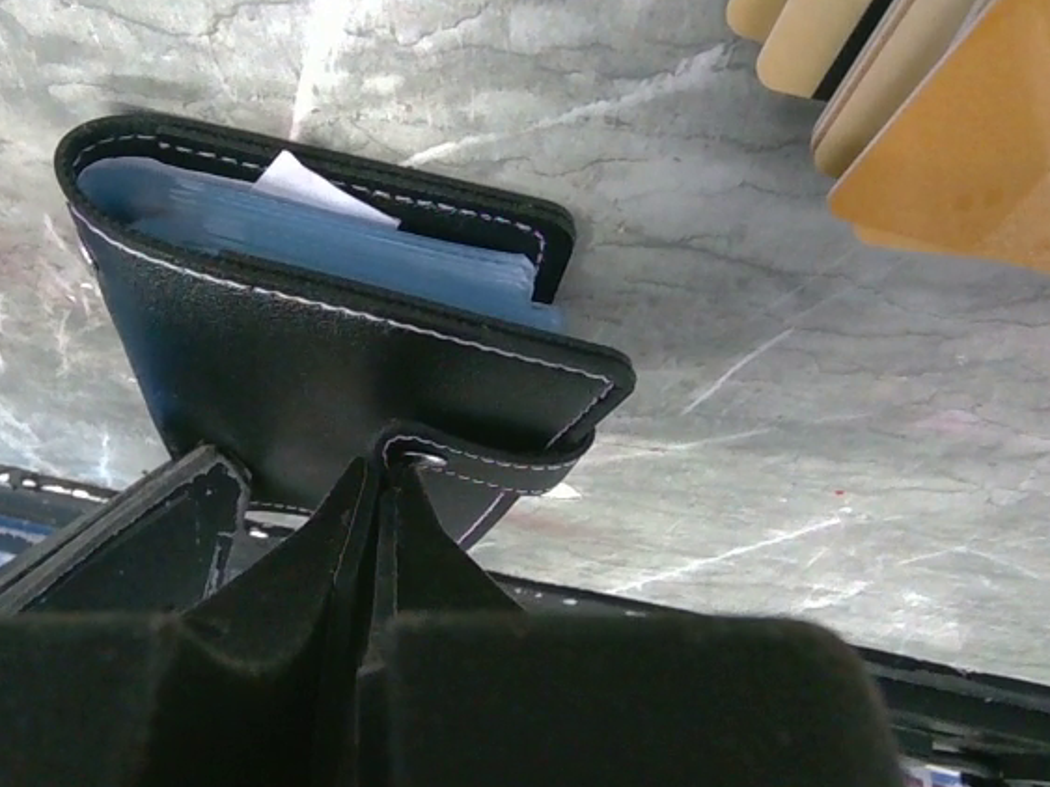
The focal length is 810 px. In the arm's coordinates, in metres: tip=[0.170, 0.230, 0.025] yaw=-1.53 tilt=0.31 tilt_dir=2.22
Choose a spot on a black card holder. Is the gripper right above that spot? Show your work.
Black card holder: pixel (308, 370)
Going straight down, the gripper lands at: (409, 381)
Offset right in the picture ≈ -0.012 m
Offset up in the picture ≈ 0.028 m
Picture right, in the arm's axes = (cos(yaw), sin(yaw)) = (cos(-1.53), sin(-1.53)) = (0.041, -0.999)
Picture up, in the arm's axes = (-sin(yaw), cos(yaw)) = (0.999, 0.041)
Move = offset right · picture right + offset up · picture up = -0.012 · (0.041, -0.999) + 0.028 · (0.999, 0.041) = (0.027, 0.013) m
Target = tip + move = (0.170, 0.230) + (0.027, 0.013) = (0.197, 0.243) m
Distance to move = √(0.027² + 0.013²) = 0.030 m
Lined up (within 0.02 m)? 0.030 ≥ 0.02, so no
